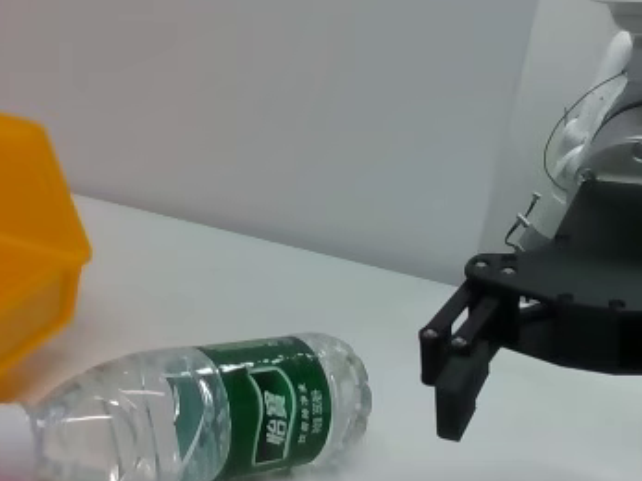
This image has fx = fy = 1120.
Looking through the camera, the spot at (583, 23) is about 2484 mm away.
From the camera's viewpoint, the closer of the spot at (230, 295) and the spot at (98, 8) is the spot at (230, 295).
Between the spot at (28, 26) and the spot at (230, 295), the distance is 282 mm.
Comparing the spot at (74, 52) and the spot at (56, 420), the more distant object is the spot at (74, 52).
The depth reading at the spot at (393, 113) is 826 mm.
